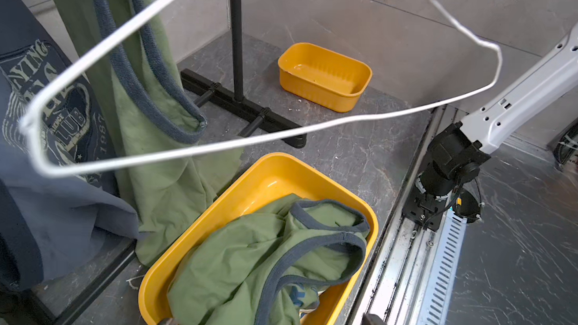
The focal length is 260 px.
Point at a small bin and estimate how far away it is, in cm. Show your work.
Location: (321, 74)
Edge pixels: (279, 57), (362, 92)
Size in pixels = sqrt((362 - 279)**2 + (92 - 57)**2) = 90 px
Physical size ~ 25.2 cm
Distance from the camera = focal length * physical size / size in pixels = 260 * 25.2 / 90 = 72.8 cm
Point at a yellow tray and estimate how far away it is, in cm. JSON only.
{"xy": [278, 176], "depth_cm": 54.7}
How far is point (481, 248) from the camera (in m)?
0.513
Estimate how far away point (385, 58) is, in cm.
77.6
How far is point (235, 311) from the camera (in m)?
0.354
